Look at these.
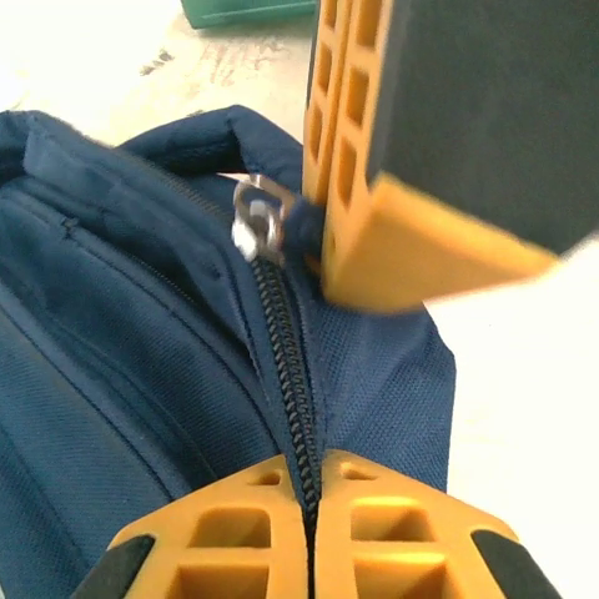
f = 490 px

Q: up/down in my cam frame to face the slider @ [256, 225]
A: Up, in the image.
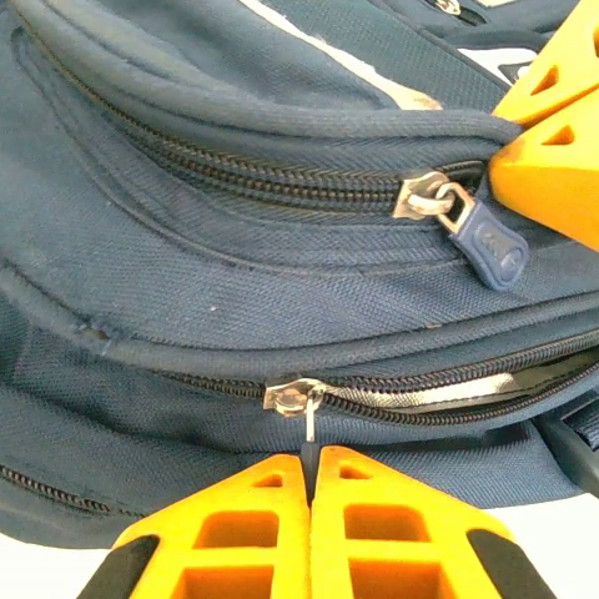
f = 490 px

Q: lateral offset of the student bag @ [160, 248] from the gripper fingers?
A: Should be 3.0 centimeters to the left.
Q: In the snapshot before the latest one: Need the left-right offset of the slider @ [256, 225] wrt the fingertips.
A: About 1.0 centimeters to the left.
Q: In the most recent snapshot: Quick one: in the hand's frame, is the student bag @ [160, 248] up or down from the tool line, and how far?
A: 3.7 centimeters up in the tool frame.
